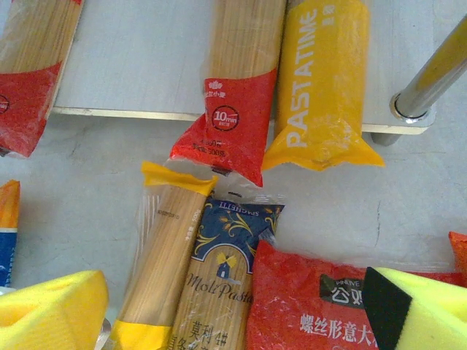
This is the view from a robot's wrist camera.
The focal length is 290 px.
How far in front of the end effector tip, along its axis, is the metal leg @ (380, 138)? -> 21.5 cm from the fingertips.
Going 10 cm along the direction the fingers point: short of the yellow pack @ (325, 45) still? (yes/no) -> Yes.
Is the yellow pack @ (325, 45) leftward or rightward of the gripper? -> Right, judging by the image.
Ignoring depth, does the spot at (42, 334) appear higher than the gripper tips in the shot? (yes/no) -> No.
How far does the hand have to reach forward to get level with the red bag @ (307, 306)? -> Close to 9.3 cm.
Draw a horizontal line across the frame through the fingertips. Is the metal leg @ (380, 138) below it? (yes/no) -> No.
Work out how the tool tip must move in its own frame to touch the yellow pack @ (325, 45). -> Shift 7.4 cm to the right, 6.6 cm up and 18.3 cm forward.
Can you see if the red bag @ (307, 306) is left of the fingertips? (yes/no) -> No.
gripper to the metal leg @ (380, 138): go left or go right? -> Right, judging by the image.
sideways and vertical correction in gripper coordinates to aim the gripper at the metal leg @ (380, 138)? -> The sideways and vertical offset from the gripper's axis to the metal leg @ (380, 138) is 15.4 cm to the right and 2.4 cm down.
